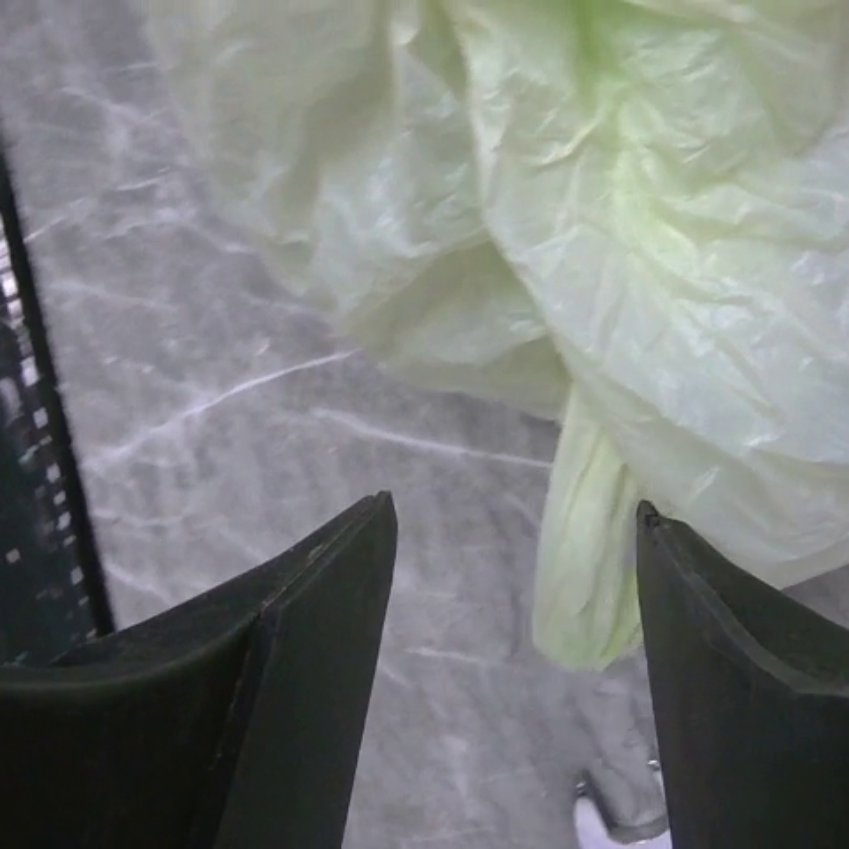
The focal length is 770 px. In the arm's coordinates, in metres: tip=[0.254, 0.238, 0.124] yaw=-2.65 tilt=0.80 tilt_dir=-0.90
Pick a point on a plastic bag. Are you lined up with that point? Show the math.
Plastic bag: pixel (787, 225)
Going straight down, the gripper lands at: (585, 446)
Offset right in the picture ≈ 0.051 m
Offset up in the picture ≈ 0.055 m
Picture right, in the arm's axes = (cos(yaw), sin(yaw)) = (cos(-2.65), sin(-2.65)) = (-0.882, -0.472)
Picture up, in the arm's axes = (-sin(yaw), cos(yaw)) = (0.472, -0.882)
Move = offset right × picture right + offset up × picture up = 0.051 × (-0.882, -0.472) + 0.055 × (0.472, -0.882) = (-0.019, -0.073) m
Goal = tip + move = (0.254, 0.238) + (-0.019, -0.073) = (0.235, 0.165) m
Distance to move = √((-0.019)² + (-0.073)²) = 0.075 m
Lined up (within 0.02 m)? 0.075 ≥ 0.02, so no
